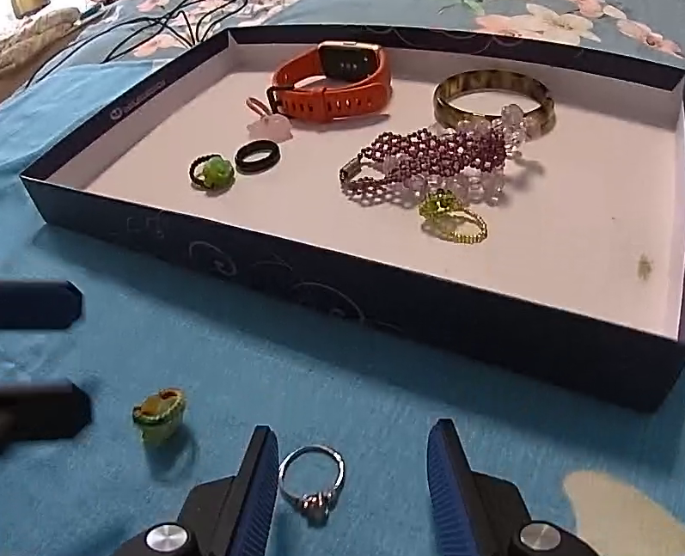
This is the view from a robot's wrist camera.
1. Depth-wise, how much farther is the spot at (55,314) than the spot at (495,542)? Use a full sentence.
The front-to-back separation from the spot at (495,542) back to the spot at (55,314) is 8.3 cm.
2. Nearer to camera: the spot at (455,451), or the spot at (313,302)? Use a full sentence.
Weighing the spot at (455,451) against the spot at (313,302) for camera distance, the nearer is the spot at (455,451).
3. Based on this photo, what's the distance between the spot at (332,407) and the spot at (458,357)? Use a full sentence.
The segment joining the spot at (332,407) and the spot at (458,357) has a length of 4.1 cm.
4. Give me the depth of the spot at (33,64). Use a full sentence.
From the lens, the spot at (33,64) is about 180.4 cm away.
